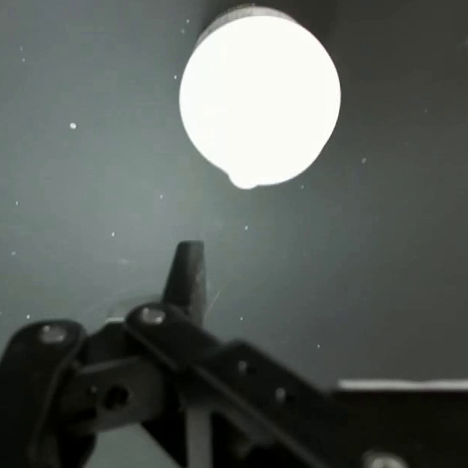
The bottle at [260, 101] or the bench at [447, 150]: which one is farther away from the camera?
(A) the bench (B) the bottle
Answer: A
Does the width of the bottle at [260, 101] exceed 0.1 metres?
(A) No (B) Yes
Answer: A
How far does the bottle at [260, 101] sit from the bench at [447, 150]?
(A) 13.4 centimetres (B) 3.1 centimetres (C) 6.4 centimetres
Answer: A
